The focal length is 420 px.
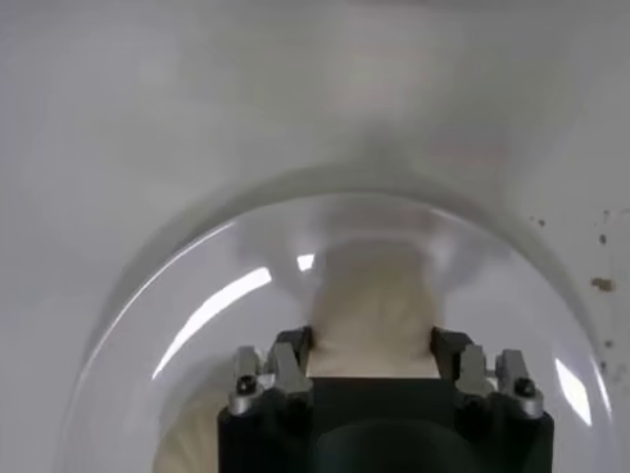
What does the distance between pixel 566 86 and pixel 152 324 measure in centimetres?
30.9

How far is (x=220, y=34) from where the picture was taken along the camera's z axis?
0.274 meters

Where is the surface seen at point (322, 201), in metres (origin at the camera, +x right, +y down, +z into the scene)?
(0.005, -0.021, 0.247)

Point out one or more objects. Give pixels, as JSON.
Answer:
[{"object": "baozi", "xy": [370, 315]}]

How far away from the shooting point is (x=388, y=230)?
25.8cm

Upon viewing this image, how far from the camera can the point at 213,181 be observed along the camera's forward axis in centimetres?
27.2

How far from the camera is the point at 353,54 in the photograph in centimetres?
27.2

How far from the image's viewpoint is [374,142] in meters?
0.271

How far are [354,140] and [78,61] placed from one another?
0.180 meters

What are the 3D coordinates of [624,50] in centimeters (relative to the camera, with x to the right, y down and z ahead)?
(21.4, -12.8, 27.1)

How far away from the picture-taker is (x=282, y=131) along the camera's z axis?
0.272 meters

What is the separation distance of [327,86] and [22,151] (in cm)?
19.4

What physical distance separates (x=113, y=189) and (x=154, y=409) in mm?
138

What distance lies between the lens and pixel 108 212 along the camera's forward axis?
0.273m

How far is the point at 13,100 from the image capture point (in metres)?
0.276
